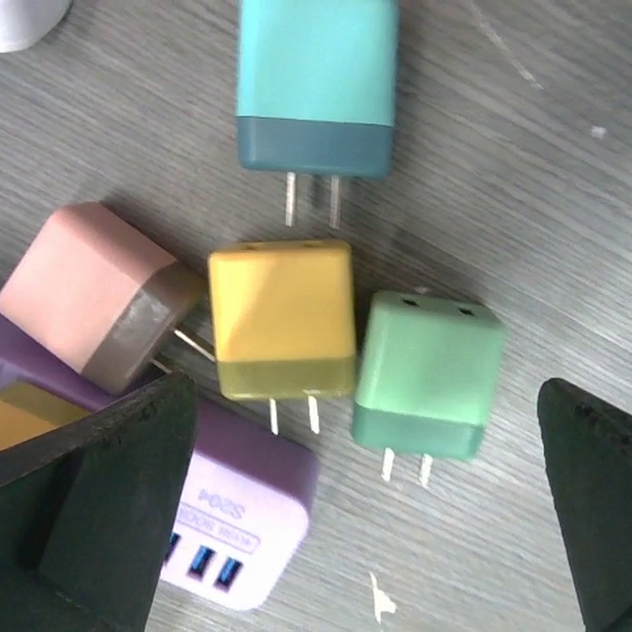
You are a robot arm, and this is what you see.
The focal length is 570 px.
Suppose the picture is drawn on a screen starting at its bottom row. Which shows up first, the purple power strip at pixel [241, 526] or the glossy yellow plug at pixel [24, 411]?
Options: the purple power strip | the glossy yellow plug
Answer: the purple power strip
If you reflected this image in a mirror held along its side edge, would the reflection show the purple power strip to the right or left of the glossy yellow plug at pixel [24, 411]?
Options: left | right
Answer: left
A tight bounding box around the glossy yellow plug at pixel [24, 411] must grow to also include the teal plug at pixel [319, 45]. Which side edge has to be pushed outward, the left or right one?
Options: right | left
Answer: right
